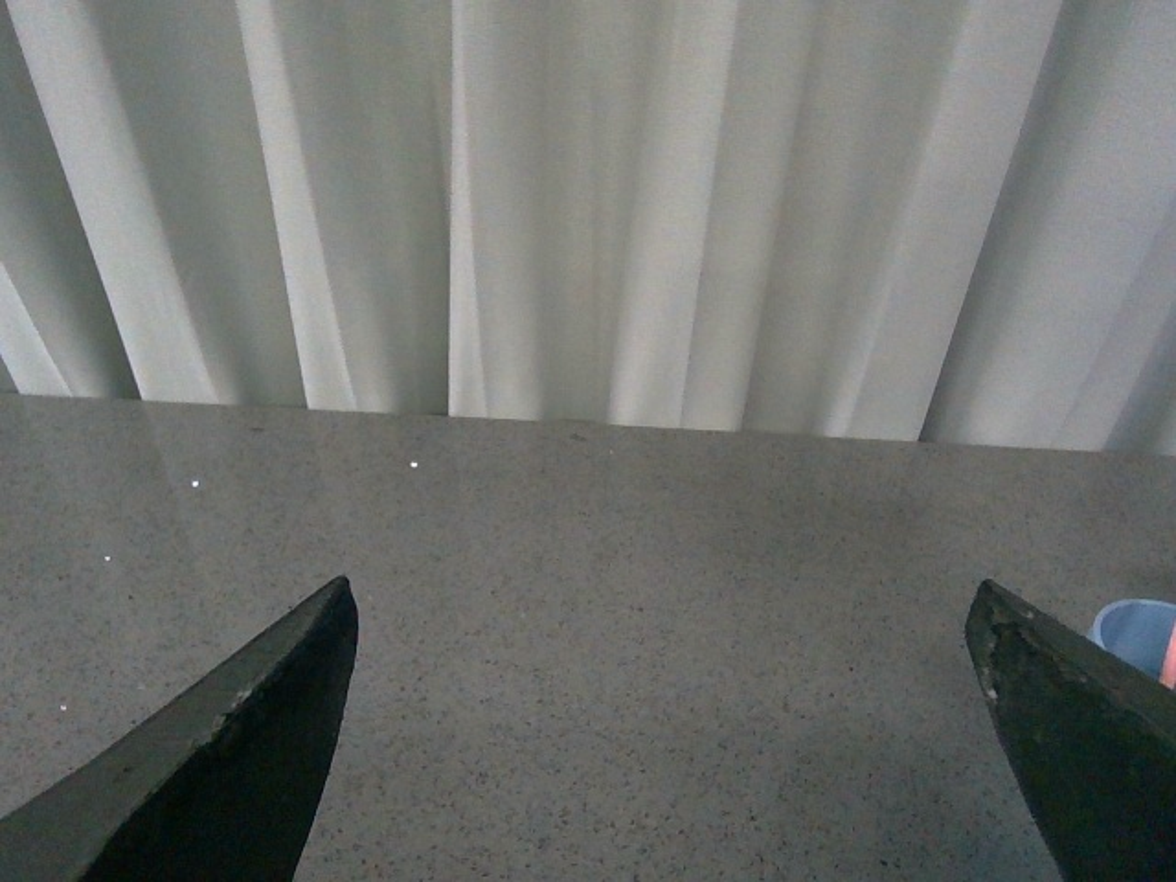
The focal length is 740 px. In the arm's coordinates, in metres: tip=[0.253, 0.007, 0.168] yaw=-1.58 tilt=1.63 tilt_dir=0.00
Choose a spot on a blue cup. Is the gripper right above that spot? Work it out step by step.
Blue cup: at (1125, 629)
Going straight down, the gripper lands: below the image
Error right in the image ≈ 0.257 m
Error up in the image ≈ 0.195 m
Image right, in the arm's axes = (cos(yaw), sin(yaw)) = (cos(-1.58), sin(-1.58)) = (-0.009, -1.000)
Image up, in the arm's axes = (-sin(yaw), cos(yaw)) = (1.000, -0.009)
Move = error right · image right + error up · image up = 0.257 · (-0.009, -1.000) + 0.195 · (1.000, -0.009) = (0.193, -0.259) m
Goal = tip + move = (0.253, 0.007) + (0.193, -0.259) = (0.446, -0.252) m
Distance to move = √(0.193² + (-0.259)²) = 0.323 m
Lined up (within 0.02 m)? 0.323 ≥ 0.02, so no
